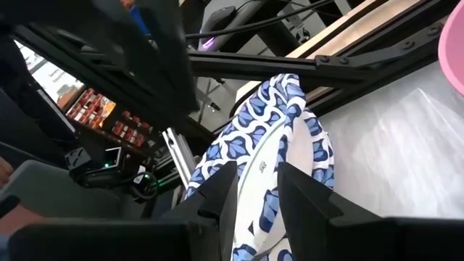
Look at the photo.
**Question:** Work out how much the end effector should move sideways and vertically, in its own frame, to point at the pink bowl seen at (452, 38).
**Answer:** Move the gripper 135 mm right and 60 mm up.

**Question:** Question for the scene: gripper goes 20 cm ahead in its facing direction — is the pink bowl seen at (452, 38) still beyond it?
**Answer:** No.

